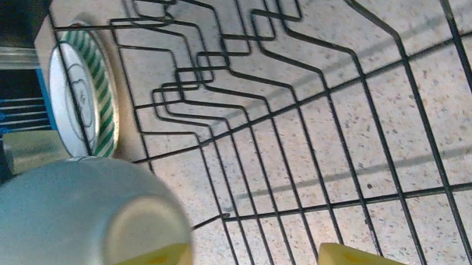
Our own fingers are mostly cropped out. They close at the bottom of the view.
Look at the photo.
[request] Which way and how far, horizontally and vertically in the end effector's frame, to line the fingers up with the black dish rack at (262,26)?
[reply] Right 0.3 inches, then up 1.9 inches.
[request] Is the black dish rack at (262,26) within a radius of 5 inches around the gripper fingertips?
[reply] No.
